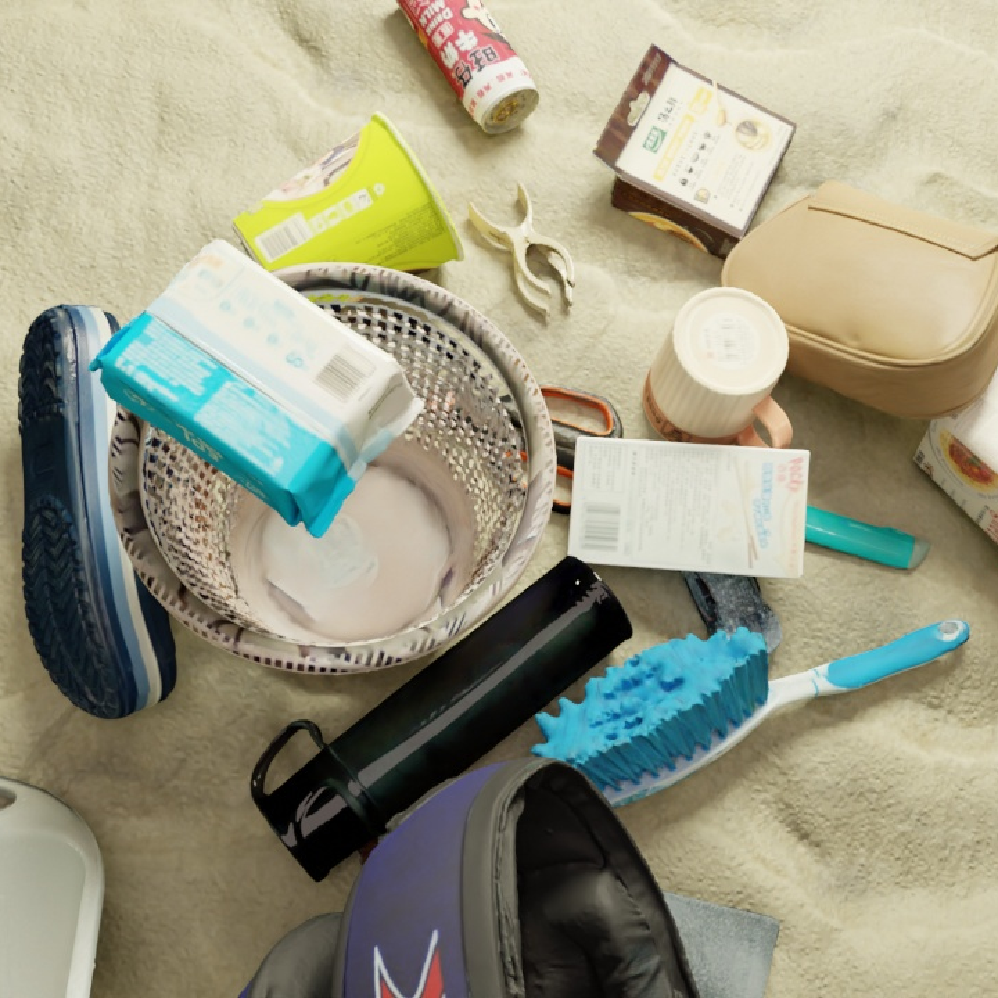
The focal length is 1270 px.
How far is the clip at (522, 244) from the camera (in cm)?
91.1
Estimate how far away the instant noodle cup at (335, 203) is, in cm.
85.3
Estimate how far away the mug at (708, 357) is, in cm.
87.0
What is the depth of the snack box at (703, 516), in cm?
84.4
